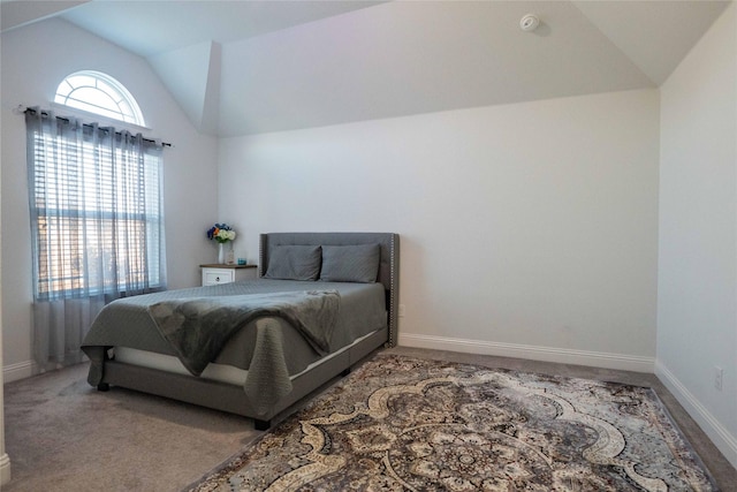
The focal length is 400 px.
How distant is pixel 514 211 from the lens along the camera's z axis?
3611 millimetres

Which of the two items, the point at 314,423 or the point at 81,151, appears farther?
the point at 81,151

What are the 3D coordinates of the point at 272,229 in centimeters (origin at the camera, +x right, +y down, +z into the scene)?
(-112, -19, 467)

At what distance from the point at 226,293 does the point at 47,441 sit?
1.38m

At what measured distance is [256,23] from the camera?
3404mm

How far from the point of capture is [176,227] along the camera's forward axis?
438 centimetres

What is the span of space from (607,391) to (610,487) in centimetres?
126

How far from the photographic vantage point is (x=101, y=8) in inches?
125

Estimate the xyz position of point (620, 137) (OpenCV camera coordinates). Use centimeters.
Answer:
(206, -89, 327)

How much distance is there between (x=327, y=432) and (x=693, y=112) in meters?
2.94

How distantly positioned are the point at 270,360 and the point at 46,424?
4.46ft

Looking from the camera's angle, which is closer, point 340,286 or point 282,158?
point 340,286

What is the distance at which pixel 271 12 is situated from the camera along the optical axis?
323 centimetres

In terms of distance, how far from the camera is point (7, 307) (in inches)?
117

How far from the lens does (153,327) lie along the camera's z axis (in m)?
2.51

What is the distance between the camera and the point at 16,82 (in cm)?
301

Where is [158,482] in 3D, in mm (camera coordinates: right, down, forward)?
(-921, 1034, 1752)

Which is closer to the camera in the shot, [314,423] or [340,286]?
[314,423]

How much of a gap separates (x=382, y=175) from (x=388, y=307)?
1333mm

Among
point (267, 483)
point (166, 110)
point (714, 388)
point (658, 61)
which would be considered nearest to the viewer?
point (267, 483)

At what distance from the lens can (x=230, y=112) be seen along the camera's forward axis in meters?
4.52

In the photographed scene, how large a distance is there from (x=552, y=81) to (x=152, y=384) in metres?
3.75

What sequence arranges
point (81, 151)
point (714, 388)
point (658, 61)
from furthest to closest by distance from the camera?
point (81, 151), point (658, 61), point (714, 388)
